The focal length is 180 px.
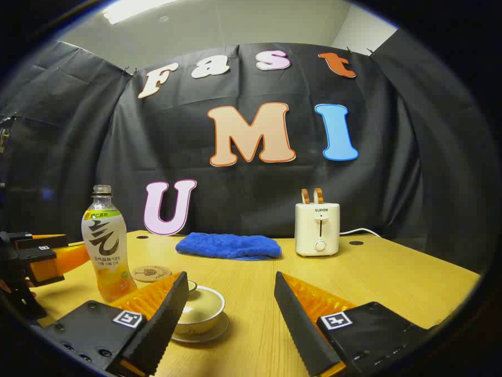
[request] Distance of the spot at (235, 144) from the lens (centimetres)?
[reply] 77.3 cm
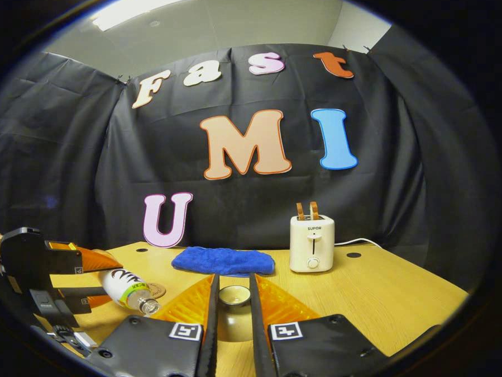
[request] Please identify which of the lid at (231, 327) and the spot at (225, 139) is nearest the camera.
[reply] the lid at (231, 327)
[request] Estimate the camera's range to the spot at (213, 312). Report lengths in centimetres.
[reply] 7.7 cm
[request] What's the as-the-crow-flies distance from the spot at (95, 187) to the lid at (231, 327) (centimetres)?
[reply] 131.6 cm
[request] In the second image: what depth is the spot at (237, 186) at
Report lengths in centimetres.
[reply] 75.0 cm
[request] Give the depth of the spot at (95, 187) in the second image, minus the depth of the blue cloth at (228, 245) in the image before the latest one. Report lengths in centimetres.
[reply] 36.4 cm
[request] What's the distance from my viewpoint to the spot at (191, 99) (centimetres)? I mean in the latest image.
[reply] 85.5 cm
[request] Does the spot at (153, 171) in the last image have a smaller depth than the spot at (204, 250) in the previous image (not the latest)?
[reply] nope
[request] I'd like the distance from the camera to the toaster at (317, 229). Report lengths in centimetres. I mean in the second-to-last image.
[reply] 43.9 cm
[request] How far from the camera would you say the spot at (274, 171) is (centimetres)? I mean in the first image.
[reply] 73.0 cm
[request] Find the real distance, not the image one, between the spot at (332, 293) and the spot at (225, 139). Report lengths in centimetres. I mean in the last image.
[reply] 74.6 cm
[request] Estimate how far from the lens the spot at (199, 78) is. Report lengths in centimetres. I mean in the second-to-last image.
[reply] 87.7 cm
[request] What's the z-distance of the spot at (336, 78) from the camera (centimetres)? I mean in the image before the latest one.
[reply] 71.5 cm
